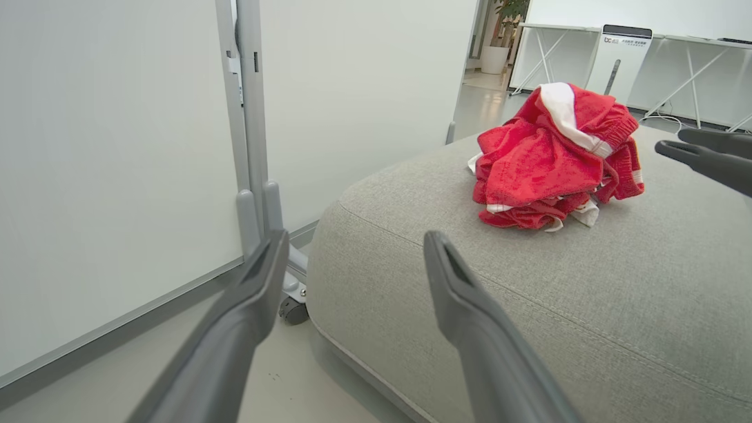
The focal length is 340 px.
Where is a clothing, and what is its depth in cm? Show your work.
Pixel: (556, 163)
Edges: (548, 84), (561, 226)
Size in pixels = sqrt((561 - 548)^2 + (226 - 84)^2) = 143 px
Actual size: about 16.2 cm
Distance = focal length * actual size / size in pixels = 340 * 16.2 / 143 = 38.5 cm
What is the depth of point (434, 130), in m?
1.283
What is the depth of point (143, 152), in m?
0.529
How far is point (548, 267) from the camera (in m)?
0.345
